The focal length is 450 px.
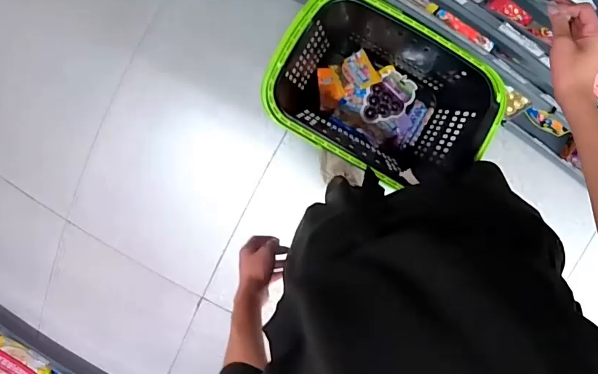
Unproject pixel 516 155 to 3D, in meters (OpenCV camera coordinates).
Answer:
(0.746, -0.121, 1.421)

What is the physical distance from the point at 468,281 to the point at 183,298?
53.78 inches

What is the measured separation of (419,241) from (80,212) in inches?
55.65

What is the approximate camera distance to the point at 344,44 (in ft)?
4.561

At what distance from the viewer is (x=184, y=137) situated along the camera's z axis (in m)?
1.433

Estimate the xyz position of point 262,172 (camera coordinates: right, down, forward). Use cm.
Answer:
(-11.7, -4.6, 143.4)

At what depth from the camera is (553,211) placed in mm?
1458

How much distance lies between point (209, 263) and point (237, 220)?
18.9 cm

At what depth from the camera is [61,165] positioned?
145.9cm

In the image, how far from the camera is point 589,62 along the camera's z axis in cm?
40.9

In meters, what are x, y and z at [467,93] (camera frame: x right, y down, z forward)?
(0.518, -0.301, 1.312)

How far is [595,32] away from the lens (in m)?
0.407

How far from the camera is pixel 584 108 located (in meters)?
0.403

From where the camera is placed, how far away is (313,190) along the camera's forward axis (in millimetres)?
1434

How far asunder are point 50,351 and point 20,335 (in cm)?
15.6

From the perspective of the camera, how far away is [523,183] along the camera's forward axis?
1.428 metres
